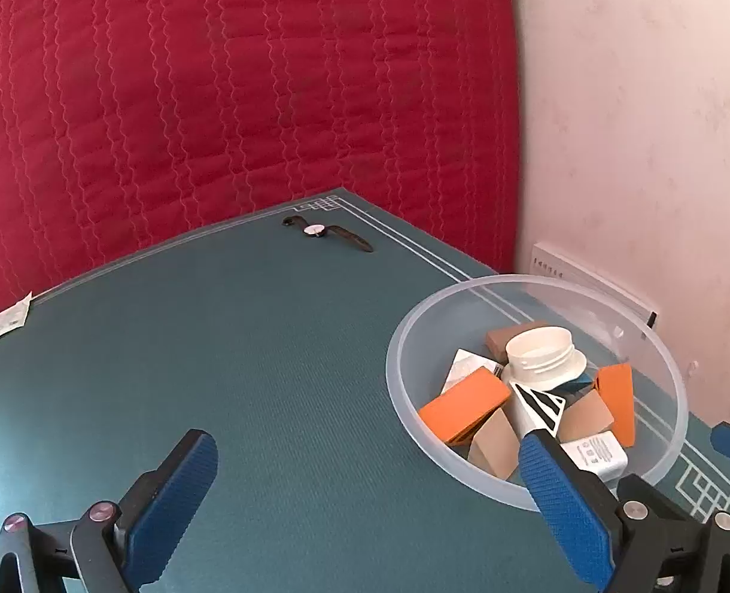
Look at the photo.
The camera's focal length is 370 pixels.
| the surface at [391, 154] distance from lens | 716 millimeters. |
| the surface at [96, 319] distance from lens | 392 millimeters. |
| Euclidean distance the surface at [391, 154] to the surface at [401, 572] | 709 millimeters. |
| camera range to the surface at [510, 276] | 326 millimeters. |
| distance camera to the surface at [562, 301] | 312 millimeters. |
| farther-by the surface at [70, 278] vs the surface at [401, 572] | 365 millimeters. |
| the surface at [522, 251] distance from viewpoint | 1010 millimeters. |
